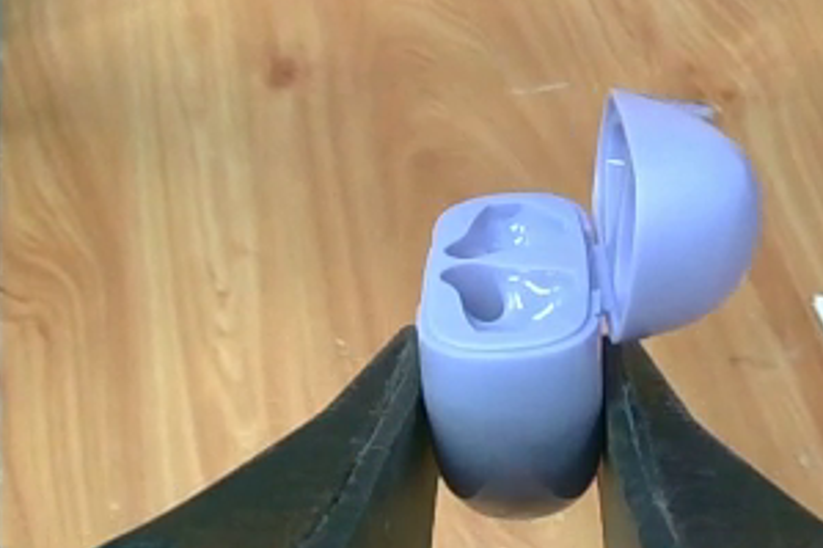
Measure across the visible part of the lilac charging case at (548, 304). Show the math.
Actual size ~ 4.9 cm
Edges: (438, 452), (695, 108)
Size in pixels = sqrt((695 - 438)**2 + (452 - 108)**2) = 429 px
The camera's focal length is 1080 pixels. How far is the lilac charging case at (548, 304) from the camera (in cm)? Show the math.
Depth = focal length * actual size / size in pixels = 1080 * 4.9 / 429 = 12.3 cm
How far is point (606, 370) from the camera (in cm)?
12.7
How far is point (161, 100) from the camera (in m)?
0.426
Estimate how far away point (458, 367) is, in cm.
11.2
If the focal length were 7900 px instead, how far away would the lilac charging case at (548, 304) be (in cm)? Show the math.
Depth = focal length * actual size / size in pixels = 7900 * 4.9 / 429 = 90.2 cm
